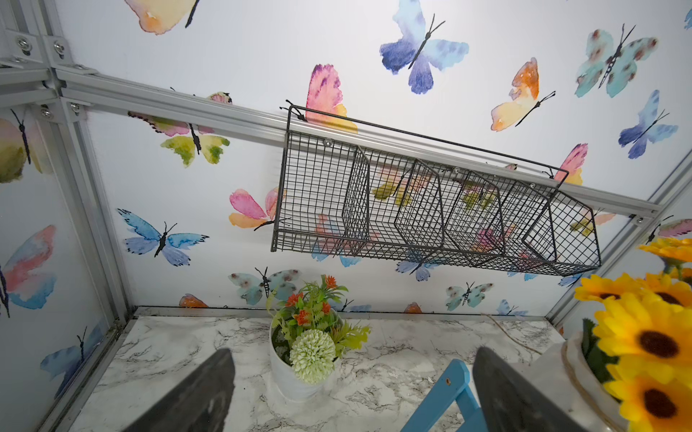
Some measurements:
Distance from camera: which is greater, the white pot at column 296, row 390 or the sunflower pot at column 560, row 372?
the white pot
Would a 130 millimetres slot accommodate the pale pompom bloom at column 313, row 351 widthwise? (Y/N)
Y
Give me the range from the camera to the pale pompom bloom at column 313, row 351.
approx. 33.4 centimetres
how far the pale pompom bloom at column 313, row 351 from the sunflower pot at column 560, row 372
approx. 26.5 centimetres
